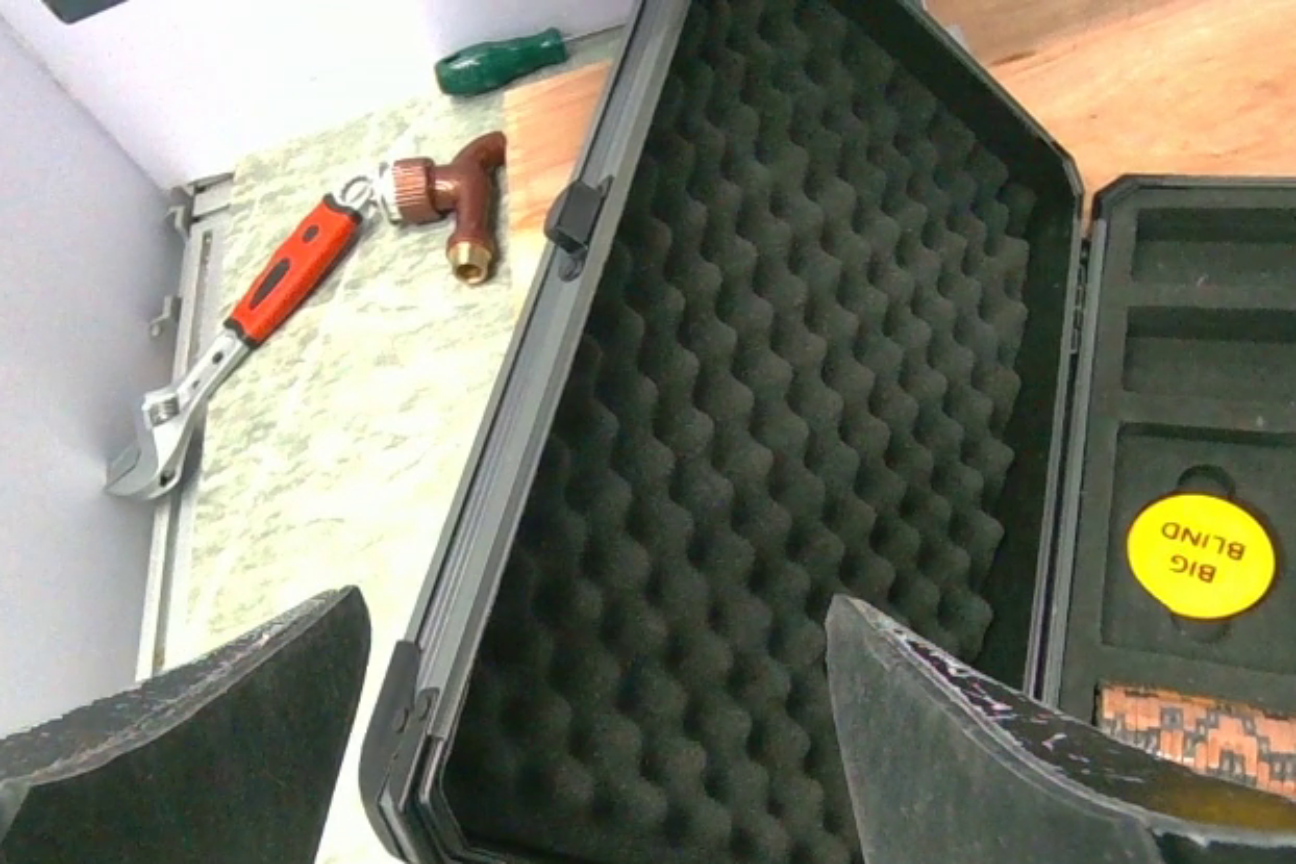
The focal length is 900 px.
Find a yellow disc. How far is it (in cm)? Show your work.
Location: (1203, 554)
Edge pixels: (1157, 599), (1245, 511)
Apparent size = sqrt((1245 - 1157)**2 + (599 - 511)**2) = 124 px
Real size ~ 4.8 cm
Distance from the camera = focal length * real size / apparent size = 900 * 4.8 / 124 = 34.8 cm
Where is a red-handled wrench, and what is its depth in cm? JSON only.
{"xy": [240, 336], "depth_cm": 55.5}
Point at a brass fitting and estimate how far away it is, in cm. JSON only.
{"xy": [446, 188], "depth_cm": 54.1}
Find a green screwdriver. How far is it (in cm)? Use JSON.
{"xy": [511, 59], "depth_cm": 57.4}
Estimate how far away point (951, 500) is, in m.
0.335
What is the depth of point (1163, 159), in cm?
42.9
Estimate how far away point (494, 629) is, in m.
0.223
